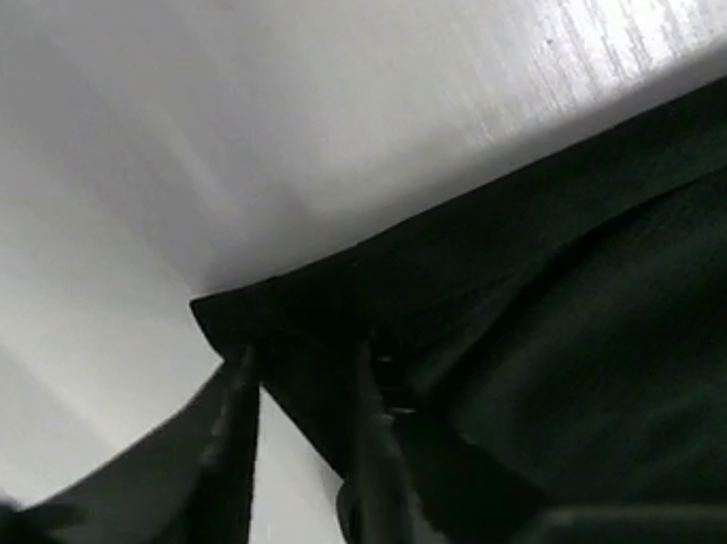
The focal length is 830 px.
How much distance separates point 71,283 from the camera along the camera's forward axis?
0.508 ft

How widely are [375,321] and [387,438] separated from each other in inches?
1.46

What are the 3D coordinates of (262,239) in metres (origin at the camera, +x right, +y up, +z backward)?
(-0.018, 0.006, -0.145)

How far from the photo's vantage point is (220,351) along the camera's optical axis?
158 millimetres

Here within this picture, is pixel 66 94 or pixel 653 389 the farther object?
pixel 653 389

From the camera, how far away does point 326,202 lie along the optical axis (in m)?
0.138

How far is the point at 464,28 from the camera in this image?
11.8cm

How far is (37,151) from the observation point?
136 millimetres

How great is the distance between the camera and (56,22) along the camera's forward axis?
12.1cm

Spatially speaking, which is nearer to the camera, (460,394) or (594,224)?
(594,224)

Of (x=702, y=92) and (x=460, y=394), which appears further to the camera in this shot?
(x=460, y=394)

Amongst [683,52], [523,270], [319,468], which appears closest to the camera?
[683,52]

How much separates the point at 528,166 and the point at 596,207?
0.013m

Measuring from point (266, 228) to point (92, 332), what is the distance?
4.7cm

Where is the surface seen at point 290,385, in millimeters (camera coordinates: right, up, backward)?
(-14, -22, -160)

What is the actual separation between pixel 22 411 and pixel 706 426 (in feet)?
0.469

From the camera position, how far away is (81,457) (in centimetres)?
9.2

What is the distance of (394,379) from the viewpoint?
0.147 m

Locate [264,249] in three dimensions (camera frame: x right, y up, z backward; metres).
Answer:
(-0.018, 0.004, -0.146)

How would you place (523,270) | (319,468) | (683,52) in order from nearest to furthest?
1. (683,52)
2. (523,270)
3. (319,468)

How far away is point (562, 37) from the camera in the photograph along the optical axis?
0.118 meters

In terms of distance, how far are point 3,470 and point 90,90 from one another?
0.112 meters
